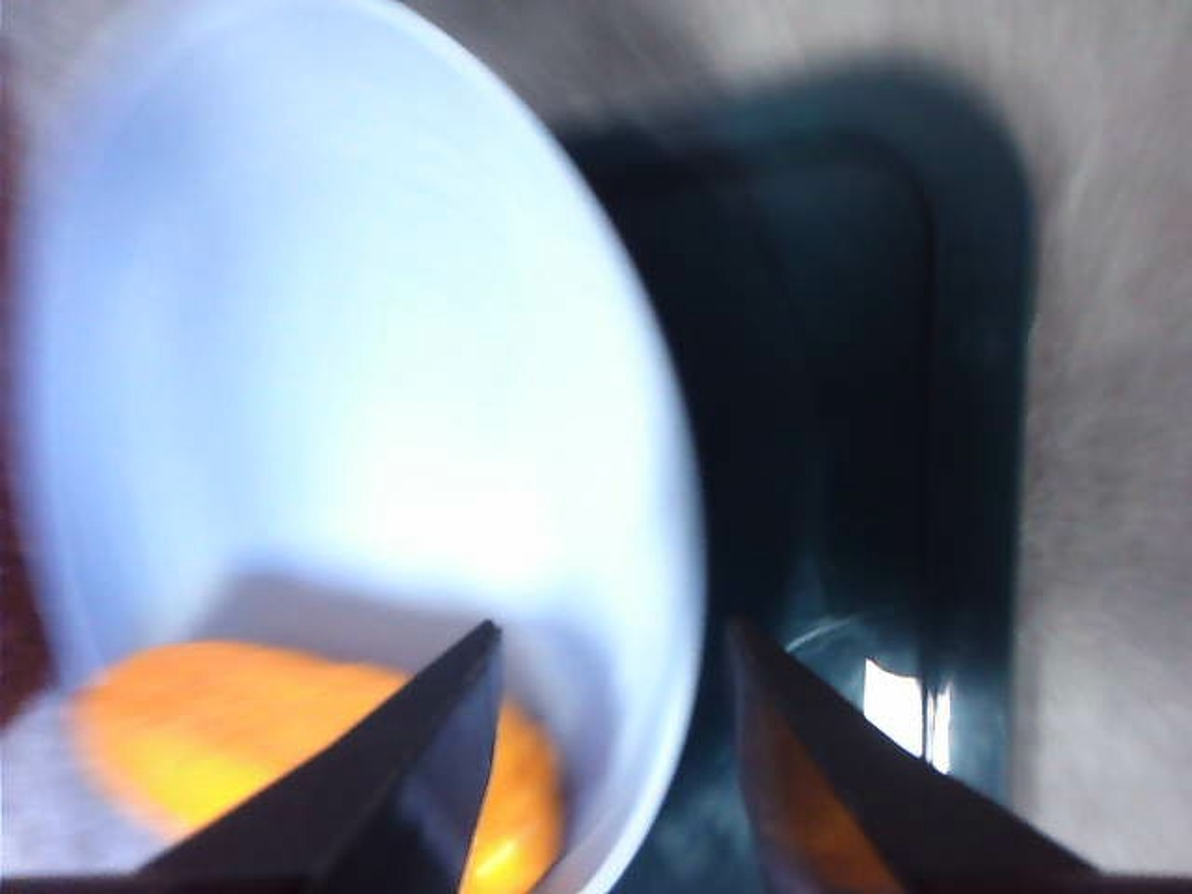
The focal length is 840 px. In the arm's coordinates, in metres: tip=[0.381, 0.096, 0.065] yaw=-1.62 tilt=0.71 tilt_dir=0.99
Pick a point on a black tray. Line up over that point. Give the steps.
Black tray: at (826, 231)
Where the gripper would land: (686, 621)
Offset right in the picture ≈ 0.018 m
Offset up in the picture ≈ 0.064 m
Picture right, in the arm's axes = (cos(yaw), sin(yaw)) = (cos(-1.62), sin(-1.62)) = (-0.049, -0.999)
Picture up, in the arm's axes = (-sin(yaw), cos(yaw)) = (0.999, -0.049)
Move = offset right × picture right + offset up × picture up = 0.018 × (-0.049, -0.999) + 0.064 × (0.999, -0.049) = (0.063, -0.021) m
New position = tip + move = (0.381, 0.096) + (0.063, -0.021) = (0.444, 0.075) m
Distance to move = √(0.063² + (-0.021)²) = 0.066 m
Lined up to begin with (within 0.02 m)? 0.066 ≥ 0.02, so no
